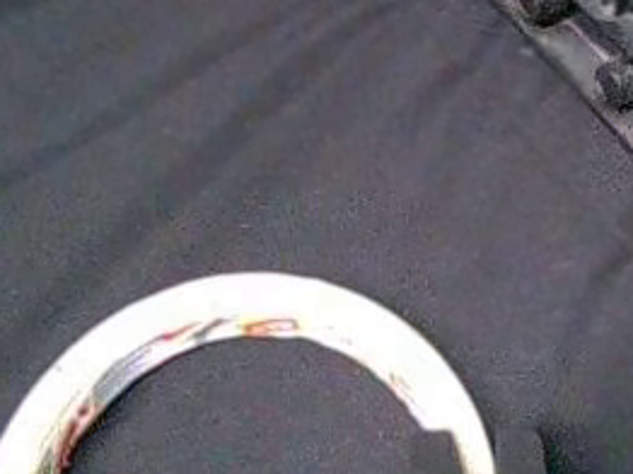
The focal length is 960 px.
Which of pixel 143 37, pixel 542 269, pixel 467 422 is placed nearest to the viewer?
pixel 467 422

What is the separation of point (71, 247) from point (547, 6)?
12.5 centimetres

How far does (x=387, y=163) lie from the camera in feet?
0.732

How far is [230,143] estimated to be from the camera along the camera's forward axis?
23.1 cm

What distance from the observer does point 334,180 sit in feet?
0.730

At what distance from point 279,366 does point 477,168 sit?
6.5cm

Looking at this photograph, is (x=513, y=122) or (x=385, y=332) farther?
(x=513, y=122)

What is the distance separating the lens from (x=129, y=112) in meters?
0.240

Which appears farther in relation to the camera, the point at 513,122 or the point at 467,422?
the point at 513,122

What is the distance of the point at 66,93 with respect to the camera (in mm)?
245

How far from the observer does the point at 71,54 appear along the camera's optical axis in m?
0.251

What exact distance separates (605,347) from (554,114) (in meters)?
0.061

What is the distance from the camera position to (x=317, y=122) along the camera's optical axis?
0.759 feet

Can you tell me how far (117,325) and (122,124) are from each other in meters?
0.061

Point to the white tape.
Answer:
[230, 293]

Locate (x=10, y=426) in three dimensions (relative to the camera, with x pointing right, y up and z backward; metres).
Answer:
(-0.057, -0.035, -0.190)

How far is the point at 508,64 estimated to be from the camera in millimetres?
234

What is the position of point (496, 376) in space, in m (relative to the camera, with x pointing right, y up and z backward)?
(0.037, -0.028, -0.193)
